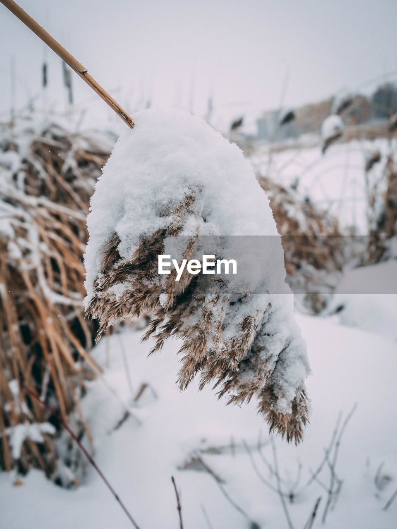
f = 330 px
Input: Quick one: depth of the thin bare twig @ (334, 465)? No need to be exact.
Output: About 44 cm.
